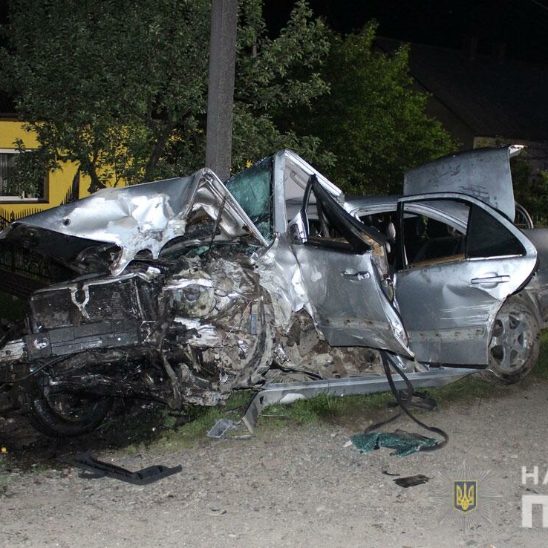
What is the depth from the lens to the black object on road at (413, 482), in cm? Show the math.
Edge pixels: (395, 483), (429, 478)
Physical size across the view ≈ 22.7 cm
Size in pixels = √((429 - 395)² + (483 - 478)²) = 34 px
Focal length ≈ 790 px
Distance from the camera = focal length × physical size / size in pixels = 790 × 22.7 / 34 = 527.4 cm
